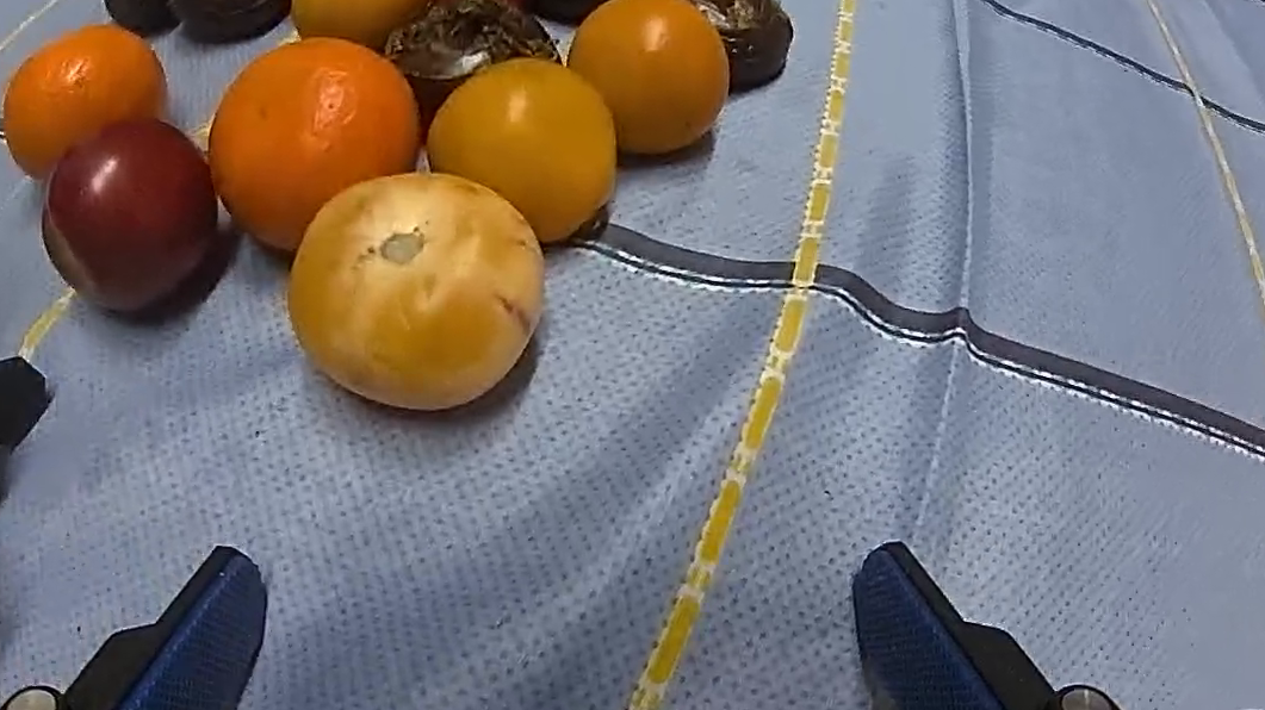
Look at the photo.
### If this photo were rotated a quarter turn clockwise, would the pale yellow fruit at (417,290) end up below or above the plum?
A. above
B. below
B. below

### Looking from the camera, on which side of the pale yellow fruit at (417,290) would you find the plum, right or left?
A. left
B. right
A. left

